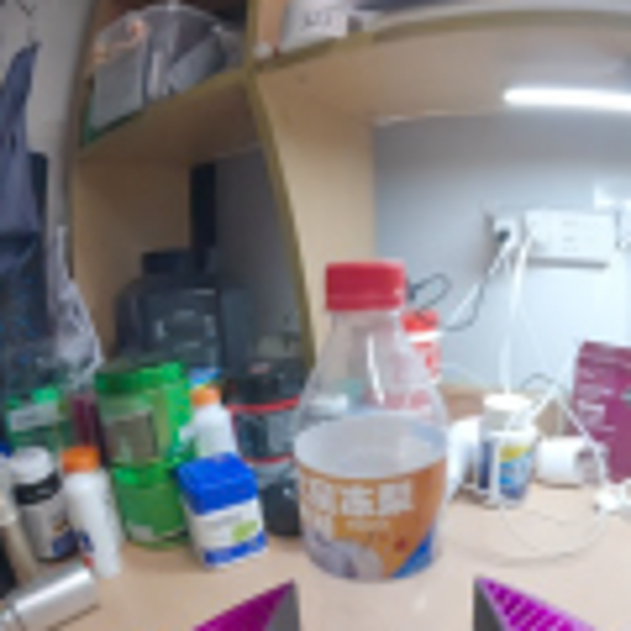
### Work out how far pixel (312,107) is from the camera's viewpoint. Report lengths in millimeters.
It's 518 mm away.

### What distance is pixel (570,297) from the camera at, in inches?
About 24.5 in.

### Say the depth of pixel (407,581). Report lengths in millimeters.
It's about 144 mm away.

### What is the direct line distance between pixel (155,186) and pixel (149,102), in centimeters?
About 28.0 cm.

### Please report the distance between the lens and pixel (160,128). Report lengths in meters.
Estimated at 0.582 m.

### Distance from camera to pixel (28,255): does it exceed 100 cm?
no

